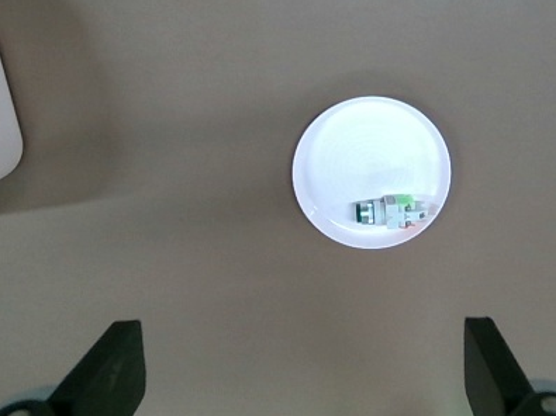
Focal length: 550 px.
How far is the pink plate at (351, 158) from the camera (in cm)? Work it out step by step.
Actual size ≈ 18.6 cm
Opposite edges: (292, 172), (451, 172)
Apparent size = 451 - 292 = 159 px
Depth = focal length × actual size / apparent size = 550 × 18.6 / 159 = 64.3 cm
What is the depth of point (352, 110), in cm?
63.0
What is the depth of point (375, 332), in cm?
69.6
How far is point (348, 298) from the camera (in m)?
0.687
